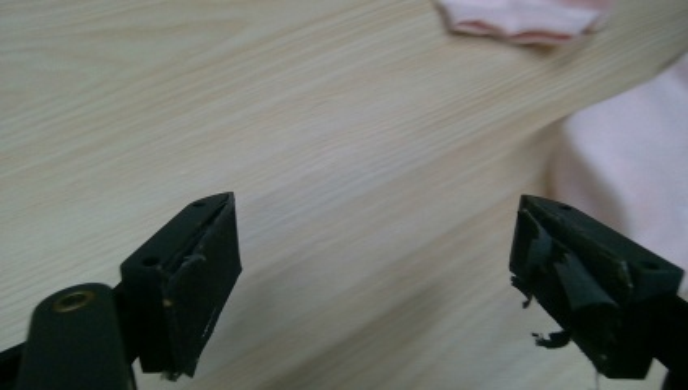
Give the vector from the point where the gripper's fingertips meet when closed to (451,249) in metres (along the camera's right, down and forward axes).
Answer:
(0.030, 0.013, 0.017)

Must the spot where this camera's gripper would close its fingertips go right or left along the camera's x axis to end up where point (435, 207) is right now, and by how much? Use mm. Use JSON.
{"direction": "right", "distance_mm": 26}

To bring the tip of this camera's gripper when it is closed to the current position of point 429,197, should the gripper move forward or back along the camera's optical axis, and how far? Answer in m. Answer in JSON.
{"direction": "forward", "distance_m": 0.025}

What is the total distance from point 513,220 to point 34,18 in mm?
223

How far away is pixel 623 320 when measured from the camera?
6.2 cm

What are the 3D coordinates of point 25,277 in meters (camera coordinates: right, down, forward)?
(-0.102, 0.026, 0.112)

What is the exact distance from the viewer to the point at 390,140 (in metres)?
0.149

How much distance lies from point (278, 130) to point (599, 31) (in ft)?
0.617

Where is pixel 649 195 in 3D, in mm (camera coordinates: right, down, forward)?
(129, 0, 147)

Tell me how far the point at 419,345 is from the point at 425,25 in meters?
0.154

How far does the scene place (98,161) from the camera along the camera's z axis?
0.131 meters

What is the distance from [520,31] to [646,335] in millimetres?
170

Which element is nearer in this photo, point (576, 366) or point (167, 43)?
point (576, 366)

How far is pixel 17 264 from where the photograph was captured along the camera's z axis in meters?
0.113

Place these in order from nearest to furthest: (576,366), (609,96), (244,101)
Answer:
(576,366), (244,101), (609,96)

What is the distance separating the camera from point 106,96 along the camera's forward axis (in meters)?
0.143

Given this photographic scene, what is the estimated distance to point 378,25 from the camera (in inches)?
7.02

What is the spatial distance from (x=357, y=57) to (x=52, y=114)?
129 millimetres

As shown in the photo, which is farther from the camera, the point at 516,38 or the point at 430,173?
the point at 516,38

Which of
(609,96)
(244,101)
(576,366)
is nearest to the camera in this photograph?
(576,366)

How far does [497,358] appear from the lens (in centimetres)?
11.5

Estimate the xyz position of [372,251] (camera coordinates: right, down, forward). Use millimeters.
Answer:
(10, 20, 127)

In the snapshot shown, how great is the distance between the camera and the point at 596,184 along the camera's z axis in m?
0.147

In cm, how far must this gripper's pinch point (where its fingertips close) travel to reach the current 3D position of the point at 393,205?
2.4

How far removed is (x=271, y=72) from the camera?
6.21 inches

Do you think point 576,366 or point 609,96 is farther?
point 609,96

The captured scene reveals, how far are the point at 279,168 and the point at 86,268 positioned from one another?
73mm
